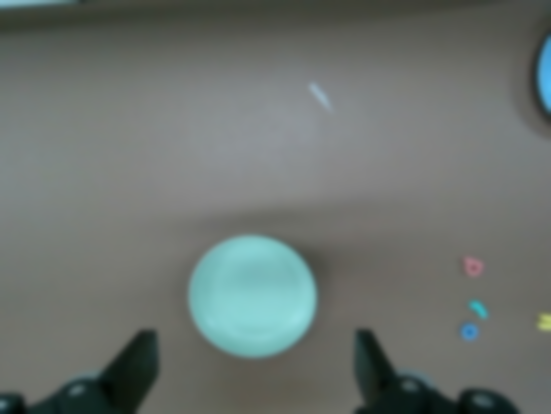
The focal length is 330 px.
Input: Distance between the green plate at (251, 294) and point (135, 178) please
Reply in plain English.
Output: 0.262m or so.
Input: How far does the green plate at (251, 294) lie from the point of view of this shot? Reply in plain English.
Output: About 0.542m from the camera.
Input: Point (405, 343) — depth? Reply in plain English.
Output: Around 0.556m.
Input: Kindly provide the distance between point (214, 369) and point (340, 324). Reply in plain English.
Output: It's about 0.227m.
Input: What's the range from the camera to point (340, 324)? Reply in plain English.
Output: Close to 0.553m.
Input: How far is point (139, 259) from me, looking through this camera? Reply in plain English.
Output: Point (139, 259) sits about 0.543m away.
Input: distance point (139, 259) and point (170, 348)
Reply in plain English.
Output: 0.162m or so.
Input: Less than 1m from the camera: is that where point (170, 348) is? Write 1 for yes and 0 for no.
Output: 1
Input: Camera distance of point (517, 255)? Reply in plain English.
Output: Its depth is about 0.534m.
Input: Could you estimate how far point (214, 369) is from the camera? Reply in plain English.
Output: 0.566m or so.
